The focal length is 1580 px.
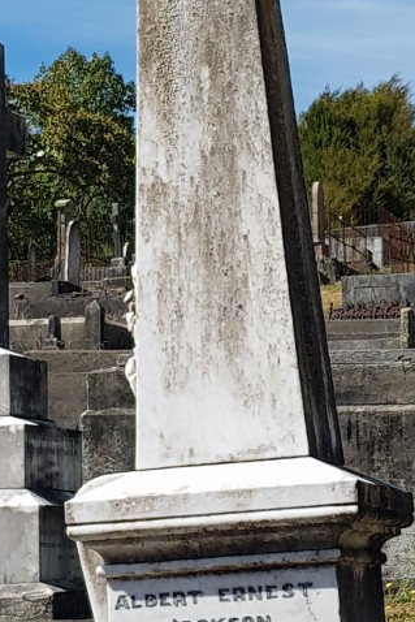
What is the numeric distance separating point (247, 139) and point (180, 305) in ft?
1.34

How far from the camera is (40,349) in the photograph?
85.7ft

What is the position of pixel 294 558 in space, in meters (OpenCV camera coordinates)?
(0.18, 0.52, 3.29)

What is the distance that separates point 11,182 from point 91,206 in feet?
51.0

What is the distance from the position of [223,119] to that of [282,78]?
0.22m

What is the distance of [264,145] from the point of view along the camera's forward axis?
3619 mm

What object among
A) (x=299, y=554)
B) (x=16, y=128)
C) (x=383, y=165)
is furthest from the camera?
(x=383, y=165)

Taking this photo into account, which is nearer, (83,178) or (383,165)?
(83,178)

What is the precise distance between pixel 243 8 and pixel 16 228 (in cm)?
5169

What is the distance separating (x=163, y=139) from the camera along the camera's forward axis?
12.1 ft

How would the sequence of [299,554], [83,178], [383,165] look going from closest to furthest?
1. [299,554]
2. [83,178]
3. [383,165]

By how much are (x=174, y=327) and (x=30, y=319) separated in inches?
1129

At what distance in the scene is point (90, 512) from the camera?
3.39m

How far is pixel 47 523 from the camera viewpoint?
812 centimetres

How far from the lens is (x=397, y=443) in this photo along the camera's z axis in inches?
371

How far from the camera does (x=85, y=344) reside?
1124 inches

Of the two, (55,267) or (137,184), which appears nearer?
(137,184)

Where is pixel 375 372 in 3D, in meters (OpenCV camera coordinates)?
(1.09, 0.40, 10.32)

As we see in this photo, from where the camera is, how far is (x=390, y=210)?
2453 inches

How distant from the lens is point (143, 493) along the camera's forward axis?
3.39 meters

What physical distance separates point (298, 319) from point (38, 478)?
5.05 m

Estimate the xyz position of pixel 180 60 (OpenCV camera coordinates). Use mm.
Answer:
(-64, -586, 3721)

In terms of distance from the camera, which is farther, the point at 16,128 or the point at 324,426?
the point at 16,128
